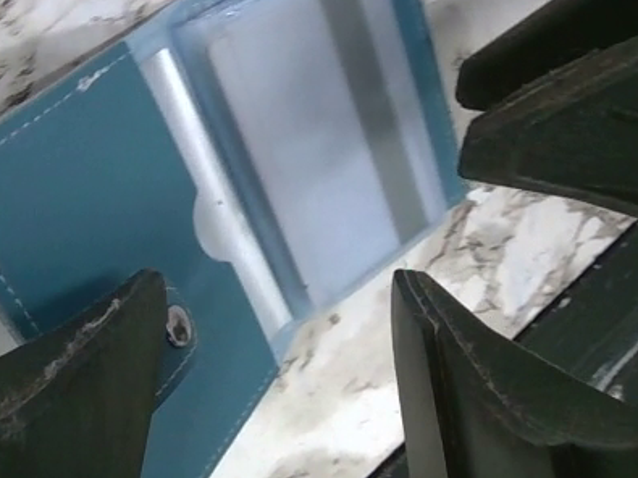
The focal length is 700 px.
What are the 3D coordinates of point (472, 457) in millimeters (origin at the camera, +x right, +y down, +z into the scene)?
(17, 25, 81)

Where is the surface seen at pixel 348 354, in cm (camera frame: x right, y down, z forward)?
(1.0, 4.0, 24.7)

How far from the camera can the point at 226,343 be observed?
17.9cm

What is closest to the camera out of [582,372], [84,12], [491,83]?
[84,12]

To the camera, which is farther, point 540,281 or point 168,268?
point 540,281

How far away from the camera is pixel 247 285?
184mm

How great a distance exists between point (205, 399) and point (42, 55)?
92 mm

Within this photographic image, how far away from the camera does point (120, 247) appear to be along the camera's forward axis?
0.502ft

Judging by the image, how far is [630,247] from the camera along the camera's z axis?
342mm

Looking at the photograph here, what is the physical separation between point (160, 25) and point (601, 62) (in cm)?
9.9

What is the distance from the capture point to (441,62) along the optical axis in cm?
23.5

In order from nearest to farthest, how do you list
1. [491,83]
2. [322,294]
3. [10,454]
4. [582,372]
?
[10,454] < [491,83] < [322,294] < [582,372]

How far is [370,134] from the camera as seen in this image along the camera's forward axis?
20.7 cm

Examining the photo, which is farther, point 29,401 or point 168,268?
point 168,268

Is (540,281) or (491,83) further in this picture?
(540,281)

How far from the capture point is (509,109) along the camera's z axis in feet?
0.52

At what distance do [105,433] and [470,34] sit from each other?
19.0 cm

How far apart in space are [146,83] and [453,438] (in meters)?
0.10

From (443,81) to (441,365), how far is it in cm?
15.9

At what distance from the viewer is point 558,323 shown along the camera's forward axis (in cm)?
32.1

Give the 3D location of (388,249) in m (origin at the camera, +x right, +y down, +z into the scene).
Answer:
(0.022, 0.003, 0.224)

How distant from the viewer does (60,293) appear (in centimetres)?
14.5

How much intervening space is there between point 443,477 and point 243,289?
94 millimetres
